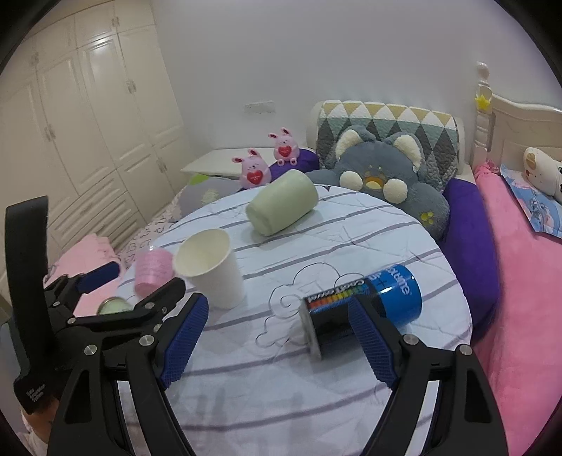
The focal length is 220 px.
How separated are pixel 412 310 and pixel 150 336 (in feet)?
0.660

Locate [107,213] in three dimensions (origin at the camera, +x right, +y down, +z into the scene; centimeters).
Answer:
(-142.0, -22.3, 139.2)

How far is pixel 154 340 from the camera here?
7.2 centimetres

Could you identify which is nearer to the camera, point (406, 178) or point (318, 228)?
point (318, 228)

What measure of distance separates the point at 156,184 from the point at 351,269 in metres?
1.972

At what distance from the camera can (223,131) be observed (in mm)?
1571

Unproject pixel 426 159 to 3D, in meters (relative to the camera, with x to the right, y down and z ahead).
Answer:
(0.599, -0.326, 0.672)

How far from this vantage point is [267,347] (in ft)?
0.708

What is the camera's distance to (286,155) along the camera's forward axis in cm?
88.1

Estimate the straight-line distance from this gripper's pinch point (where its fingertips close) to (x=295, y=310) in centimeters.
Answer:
12.5

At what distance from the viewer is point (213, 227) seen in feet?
1.326

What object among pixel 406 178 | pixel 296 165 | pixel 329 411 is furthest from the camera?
pixel 296 165

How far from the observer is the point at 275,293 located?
269mm

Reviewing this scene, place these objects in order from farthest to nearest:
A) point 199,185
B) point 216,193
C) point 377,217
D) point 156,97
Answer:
1. point 156,97
2. point 199,185
3. point 216,193
4. point 377,217

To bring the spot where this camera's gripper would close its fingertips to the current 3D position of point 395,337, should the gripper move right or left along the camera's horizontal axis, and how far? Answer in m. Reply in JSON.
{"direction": "right", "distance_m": 0.049}

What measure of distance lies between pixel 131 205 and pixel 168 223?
64.1 cm

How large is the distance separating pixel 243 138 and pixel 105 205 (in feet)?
4.174

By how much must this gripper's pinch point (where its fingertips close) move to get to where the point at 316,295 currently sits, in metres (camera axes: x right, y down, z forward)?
(0.035, 0.014, 0.063)

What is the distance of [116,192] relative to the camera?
141.9 centimetres

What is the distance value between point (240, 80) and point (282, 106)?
0.369 metres

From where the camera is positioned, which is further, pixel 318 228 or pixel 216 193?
pixel 216 193

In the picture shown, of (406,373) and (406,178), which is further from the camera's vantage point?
(406,178)

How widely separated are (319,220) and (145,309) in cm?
29.9

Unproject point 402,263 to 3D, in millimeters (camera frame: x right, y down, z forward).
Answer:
(167, 31, 254)

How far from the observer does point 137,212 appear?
1641 mm

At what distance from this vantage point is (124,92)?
114.4 cm

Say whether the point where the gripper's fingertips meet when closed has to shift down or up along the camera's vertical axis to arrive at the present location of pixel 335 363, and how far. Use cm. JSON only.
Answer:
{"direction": "down", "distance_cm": 8.7}
